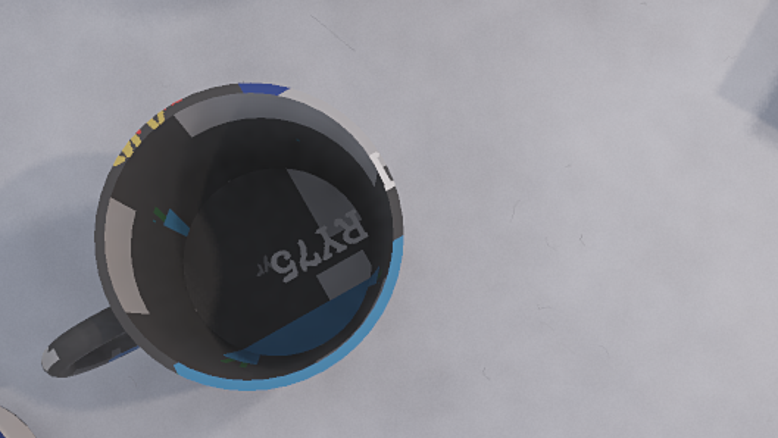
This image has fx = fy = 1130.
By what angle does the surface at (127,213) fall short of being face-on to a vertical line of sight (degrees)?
87
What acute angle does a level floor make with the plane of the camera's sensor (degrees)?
7
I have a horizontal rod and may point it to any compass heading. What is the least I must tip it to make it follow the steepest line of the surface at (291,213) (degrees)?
0
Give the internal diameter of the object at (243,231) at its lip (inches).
4
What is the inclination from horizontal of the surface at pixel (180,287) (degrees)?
83
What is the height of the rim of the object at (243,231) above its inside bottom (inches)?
4
